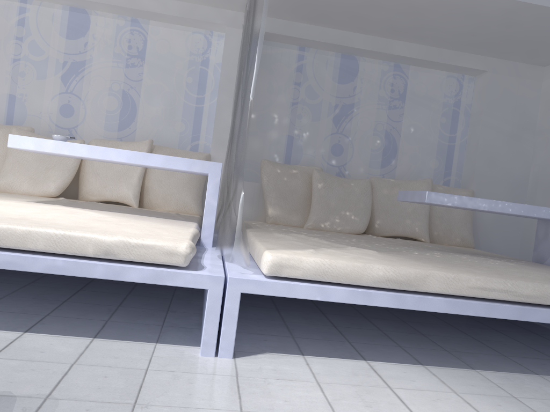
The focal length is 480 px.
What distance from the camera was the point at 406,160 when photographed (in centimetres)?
413

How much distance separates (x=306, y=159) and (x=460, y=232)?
1369 millimetres

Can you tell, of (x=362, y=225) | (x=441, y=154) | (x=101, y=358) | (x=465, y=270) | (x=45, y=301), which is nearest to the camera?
(x=101, y=358)

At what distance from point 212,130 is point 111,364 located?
2.61 meters

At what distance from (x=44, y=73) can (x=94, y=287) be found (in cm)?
205

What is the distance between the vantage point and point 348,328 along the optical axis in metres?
2.40

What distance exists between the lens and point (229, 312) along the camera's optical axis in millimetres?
1732

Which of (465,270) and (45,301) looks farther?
(45,301)

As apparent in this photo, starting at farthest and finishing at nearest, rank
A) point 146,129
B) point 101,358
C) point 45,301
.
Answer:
point 146,129 → point 45,301 → point 101,358

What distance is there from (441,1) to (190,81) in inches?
77.0

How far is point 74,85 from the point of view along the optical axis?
3.74 metres

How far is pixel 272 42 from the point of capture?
394 cm

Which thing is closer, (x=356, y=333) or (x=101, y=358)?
(x=101, y=358)

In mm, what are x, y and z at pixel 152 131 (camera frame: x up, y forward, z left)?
(599, 3834, 988)

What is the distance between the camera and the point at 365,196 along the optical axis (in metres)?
3.71

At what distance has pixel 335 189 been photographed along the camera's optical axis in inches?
145

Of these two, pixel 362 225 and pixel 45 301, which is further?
pixel 362 225

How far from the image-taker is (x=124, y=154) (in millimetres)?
2441

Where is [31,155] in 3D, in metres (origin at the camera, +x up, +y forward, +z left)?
(0.35, 3.36, 1.72)

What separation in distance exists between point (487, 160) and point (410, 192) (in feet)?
4.98

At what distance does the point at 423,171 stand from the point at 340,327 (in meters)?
2.21

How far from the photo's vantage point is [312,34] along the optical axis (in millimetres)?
3777

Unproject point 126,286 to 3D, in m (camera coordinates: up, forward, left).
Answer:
(-0.46, 2.68, 0.84)
